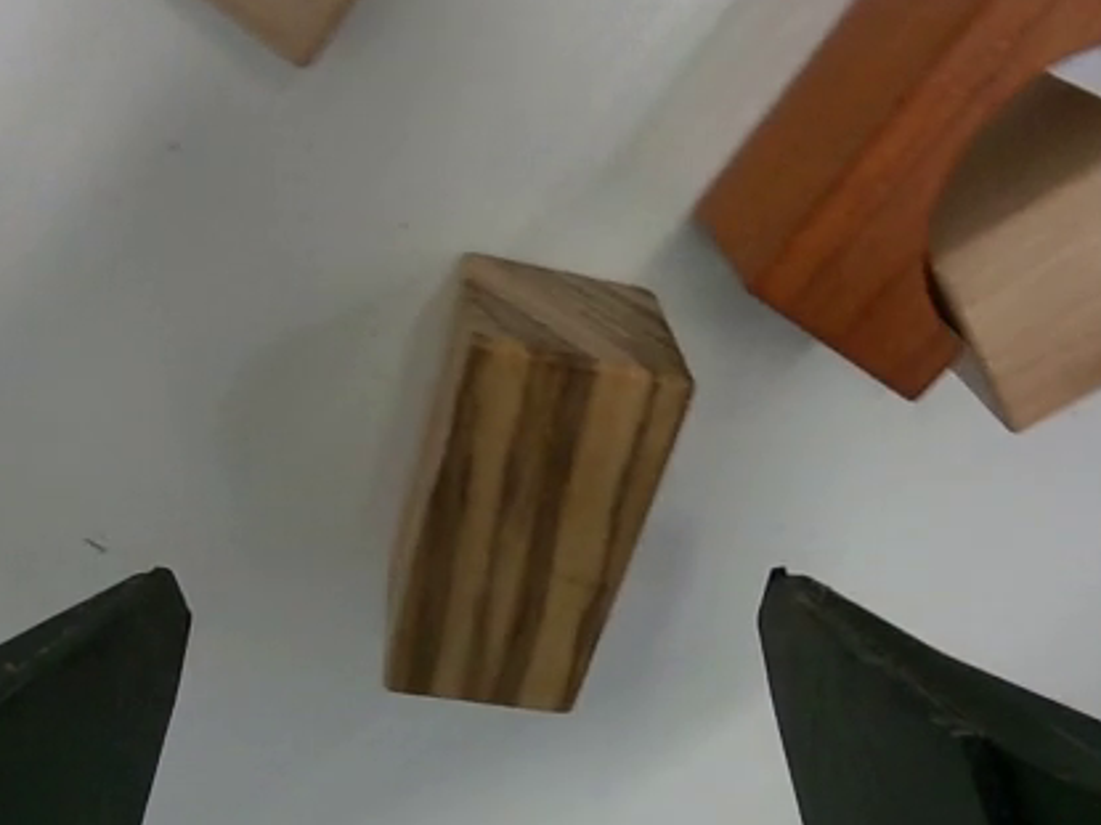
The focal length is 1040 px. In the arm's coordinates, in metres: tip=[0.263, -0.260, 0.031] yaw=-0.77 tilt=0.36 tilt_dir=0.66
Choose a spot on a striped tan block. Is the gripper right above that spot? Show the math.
Striped tan block: pixel (537, 484)
Where the gripper would land: (466, 594)
Gap right in the image: about 0.010 m
Gap up in the image: about 0.020 m
Image right, in the arm's axes = (cos(yaw), sin(yaw)) = (cos(-0.77), sin(-0.77)) = (0.718, -0.696)
Image up, in the arm's axes = (-sin(yaw), cos(yaw)) = (0.696, 0.718)
Move = gap right * image right + gap up * image up = 0.010 * (0.718, -0.696) + 0.020 * (0.696, 0.718) = (0.021, 0.007) m
Target = tip + move = (0.263, -0.260) + (0.021, 0.007) = (0.284, -0.253) m
Distance to move = sqrt(0.021^2 + 0.007^2) = 0.022 m
Lined up (within 0.02 m)? 0.022 >= 0.02, so no
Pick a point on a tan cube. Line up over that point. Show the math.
Tan cube: pixel (1075, 255)
Where the gripper would land: (466, 594)
Gap right in the image: about 0.074 m
Gap up in the image: about 0.050 m
Image right, in the arm's axes = (cos(yaw), sin(yaw)) = (cos(-0.77), sin(-0.77)) = (0.718, -0.696)
Image up, in the arm's axes = (-sin(yaw), cos(yaw)) = (0.696, 0.718)
Move = gap right * image right + gap up * image up = 0.074 * (0.718, -0.696) + 0.050 * (0.696, 0.718) = (0.088, -0.016) m
Target = tip + move = (0.263, -0.260) + (0.088, -0.016) = (0.351, -0.276) m
Distance to move = sqrt(0.088^2 + (-0.016)^2) = 0.089 m
Lined up before moving (within 0.02 m)? 0.089 >= 0.02, so no
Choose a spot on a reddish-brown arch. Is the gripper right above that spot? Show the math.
Reddish-brown arch: pixel (996, 94)
Where the gripper would land: (466, 594)
Gap right in the image: about 0.060 m
Gap up in the image: about 0.068 m
Image right, in the arm's axes = (cos(yaw), sin(yaw)) = (cos(-0.77), sin(-0.77)) = (0.718, -0.696)
Image up, in the arm's axes = (-sin(yaw), cos(yaw)) = (0.696, 0.718)
Move = gap right * image right + gap up * image up = 0.060 * (0.718, -0.696) + 0.068 * (0.696, 0.718) = (0.090, 0.007) m
Target = tip + move = (0.263, -0.260) + (0.090, 0.007) = (0.353, -0.253) m
Distance to move = sqrt(0.090^2 + 0.007^2) = 0.090 m
Lined up (within 0.02 m)? 0.090 >= 0.02, so no
